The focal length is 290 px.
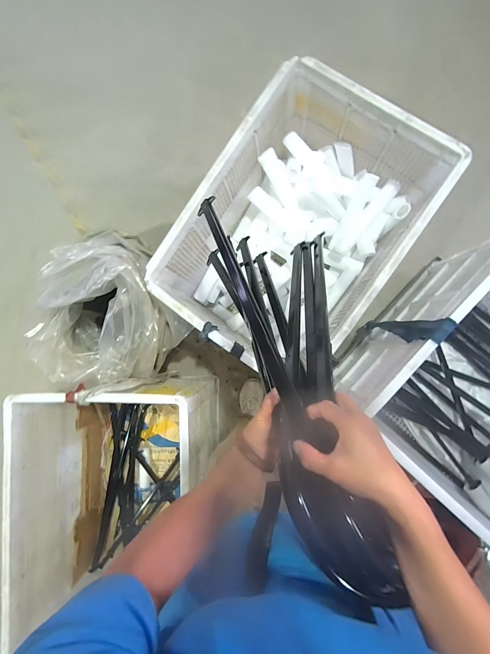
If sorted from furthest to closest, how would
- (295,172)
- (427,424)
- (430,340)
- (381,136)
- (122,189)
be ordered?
(122,189) > (427,424) > (295,172) > (381,136) > (430,340)

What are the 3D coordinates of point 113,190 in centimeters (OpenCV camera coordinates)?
(-68.0, -70.6, 151.4)

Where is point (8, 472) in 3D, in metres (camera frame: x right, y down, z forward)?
(-0.723, 0.446, 0.896)

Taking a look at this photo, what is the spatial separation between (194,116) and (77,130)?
0.71 meters

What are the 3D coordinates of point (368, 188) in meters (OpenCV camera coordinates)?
(0.436, -0.487, 1.033)

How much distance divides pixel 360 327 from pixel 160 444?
1051 mm

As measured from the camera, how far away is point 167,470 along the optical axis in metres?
1.33

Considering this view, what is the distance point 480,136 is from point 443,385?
3.902 feet

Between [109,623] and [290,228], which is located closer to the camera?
[109,623]

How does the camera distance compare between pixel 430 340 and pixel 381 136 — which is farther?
pixel 381 136

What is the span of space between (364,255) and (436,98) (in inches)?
34.98

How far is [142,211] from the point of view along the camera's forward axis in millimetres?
1433

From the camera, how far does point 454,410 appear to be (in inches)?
44.48

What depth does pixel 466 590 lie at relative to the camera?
0.936 ft

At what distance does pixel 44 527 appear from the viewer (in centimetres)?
101.9

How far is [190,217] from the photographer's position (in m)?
0.86

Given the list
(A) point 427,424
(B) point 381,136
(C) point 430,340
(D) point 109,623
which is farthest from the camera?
(A) point 427,424

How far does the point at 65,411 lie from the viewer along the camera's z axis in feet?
3.64

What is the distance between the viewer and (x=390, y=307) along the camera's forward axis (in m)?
1.24

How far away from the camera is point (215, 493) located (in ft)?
1.36

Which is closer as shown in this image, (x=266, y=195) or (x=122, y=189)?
(x=266, y=195)

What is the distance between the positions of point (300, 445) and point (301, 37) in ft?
6.18

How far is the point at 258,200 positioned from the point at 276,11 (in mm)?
1122
